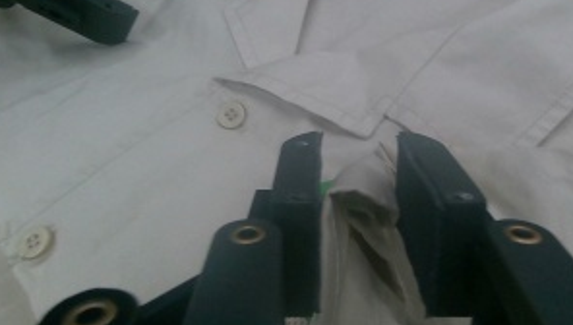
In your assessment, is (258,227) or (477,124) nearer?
(258,227)

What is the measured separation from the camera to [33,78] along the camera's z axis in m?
0.184

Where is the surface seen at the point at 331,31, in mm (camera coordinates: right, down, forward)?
(19, -54, 171)

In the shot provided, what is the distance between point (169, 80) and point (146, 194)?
0.165ft

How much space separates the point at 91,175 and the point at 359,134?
0.302 feet

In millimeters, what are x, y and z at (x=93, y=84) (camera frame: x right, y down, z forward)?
(-77, -32, 175)

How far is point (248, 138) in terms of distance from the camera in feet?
0.494

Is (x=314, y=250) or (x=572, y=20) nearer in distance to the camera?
(x=314, y=250)

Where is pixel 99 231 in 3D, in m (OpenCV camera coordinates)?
(-0.059, 0.022, 0.141)

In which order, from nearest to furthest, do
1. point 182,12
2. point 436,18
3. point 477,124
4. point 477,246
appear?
point 477,246 → point 477,124 → point 436,18 → point 182,12

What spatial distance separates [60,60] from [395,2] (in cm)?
14.7

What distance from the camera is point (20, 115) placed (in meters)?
0.171

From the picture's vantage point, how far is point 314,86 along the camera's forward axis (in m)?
0.147

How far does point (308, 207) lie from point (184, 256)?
73 millimetres

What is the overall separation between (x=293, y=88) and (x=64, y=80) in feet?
0.327

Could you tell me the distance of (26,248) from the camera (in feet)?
0.462

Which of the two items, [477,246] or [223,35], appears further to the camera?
[223,35]

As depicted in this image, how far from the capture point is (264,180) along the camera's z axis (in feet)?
0.464

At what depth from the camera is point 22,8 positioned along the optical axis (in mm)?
213

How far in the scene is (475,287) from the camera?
7.2 cm

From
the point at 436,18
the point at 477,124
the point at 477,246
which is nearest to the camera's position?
the point at 477,246

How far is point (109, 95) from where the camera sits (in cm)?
16.9
